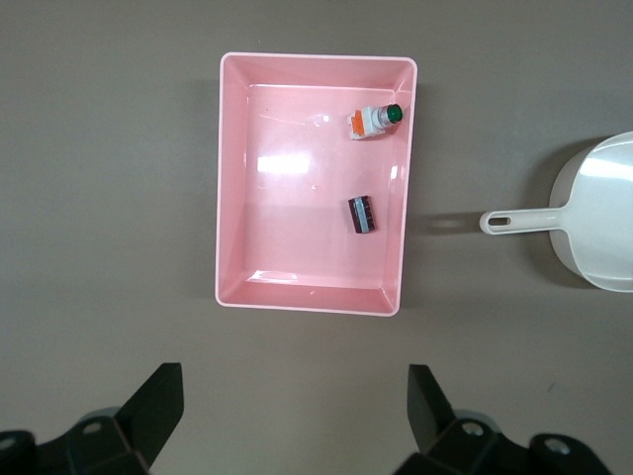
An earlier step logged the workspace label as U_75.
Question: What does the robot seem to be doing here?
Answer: It seems to be getting ready to pick up or sort small items on a table.

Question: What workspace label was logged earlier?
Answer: U_75

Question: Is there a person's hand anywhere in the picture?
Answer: No, there is no hand in view.

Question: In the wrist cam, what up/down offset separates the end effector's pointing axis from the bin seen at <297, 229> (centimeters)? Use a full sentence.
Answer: On the wrist cam picture, the bin seen at <297, 229> is away from where the fingers aim, vertically, by 4.4 cm up.

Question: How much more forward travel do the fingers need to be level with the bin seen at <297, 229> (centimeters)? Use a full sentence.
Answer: Moving straight along its axis, the tool tip reaches the level of the bin seen at <297, 229> after 42.9 cm.

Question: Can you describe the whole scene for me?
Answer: A pink rectangular tray sits on a plain grey surface with a small white bottle with a green cap and a small dark block with a light blue band inside it. A white round container with a handle is partly visible on the right. Two black gripper fingers reach in from the bottom edge.

